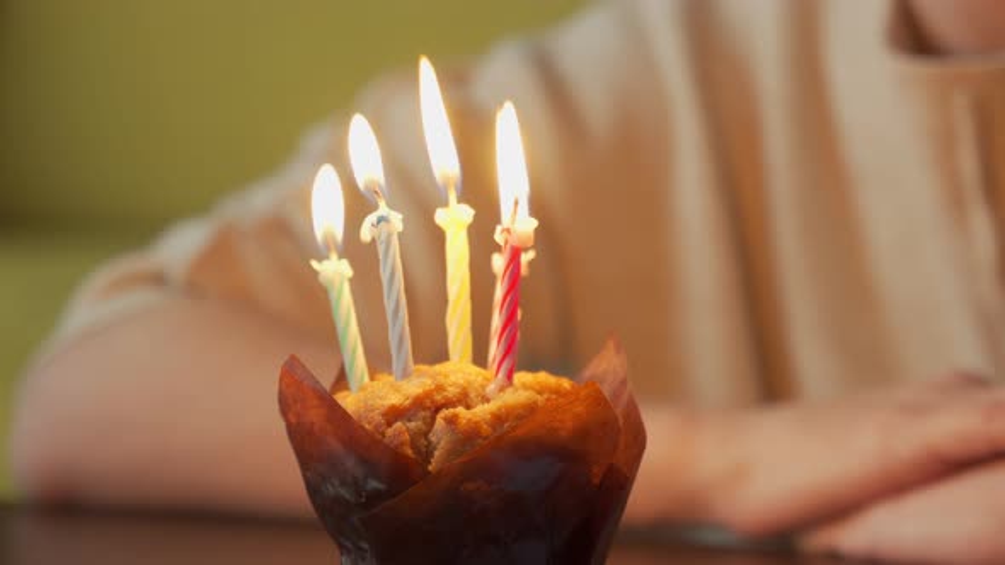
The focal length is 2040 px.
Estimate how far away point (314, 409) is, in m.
0.465
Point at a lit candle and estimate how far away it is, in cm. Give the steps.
Pixel: (450, 216)
Endpoints: (423, 57), (467, 359)
Size in the image = √((467 - 423)² + (359 - 57)²) = 305 px
Actual size ≈ 7.4 cm
Depth = focal length · actual size / size in the image = 2040 · 7.4 / 305 = 49.5 cm
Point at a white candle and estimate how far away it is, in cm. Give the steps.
Pixel: (387, 240)
Endpoints: (356, 114), (407, 373)
Size in the image = √((407 - 356)² + (373 - 114)²) = 264 px
Actual size ≈ 6.2 cm
Depth = focal length · actual size / size in the image = 2040 · 6.2 / 264 = 47.9 cm
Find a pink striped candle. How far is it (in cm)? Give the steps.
Pixel: (510, 242)
Endpoints: (506, 385), (510, 102)
Size in the image = √((510 - 506)² + (385 - 102)²) = 283 px
Actual size ≈ 6.7 cm
Depth = focal length · actual size / size in the image = 2040 · 6.7 / 283 = 48.3 cm
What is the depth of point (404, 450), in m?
0.471
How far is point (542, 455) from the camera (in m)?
0.458
